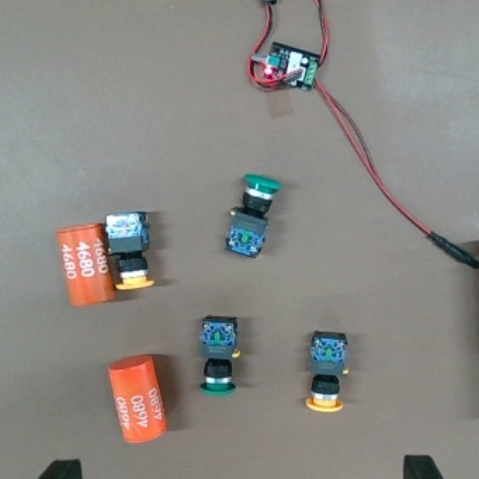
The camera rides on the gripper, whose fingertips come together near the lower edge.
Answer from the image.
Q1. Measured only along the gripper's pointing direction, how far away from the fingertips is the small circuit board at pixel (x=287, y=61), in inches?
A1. 15.1 inches

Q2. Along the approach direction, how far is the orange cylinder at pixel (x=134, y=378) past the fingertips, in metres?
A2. 0.382 metres

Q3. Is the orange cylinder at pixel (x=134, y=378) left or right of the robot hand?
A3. left

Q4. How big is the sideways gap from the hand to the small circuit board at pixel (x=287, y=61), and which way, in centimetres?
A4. right by 1.6 centimetres

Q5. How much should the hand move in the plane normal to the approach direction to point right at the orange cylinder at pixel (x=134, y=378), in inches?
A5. left by 5.5 inches, then down by 3.4 inches

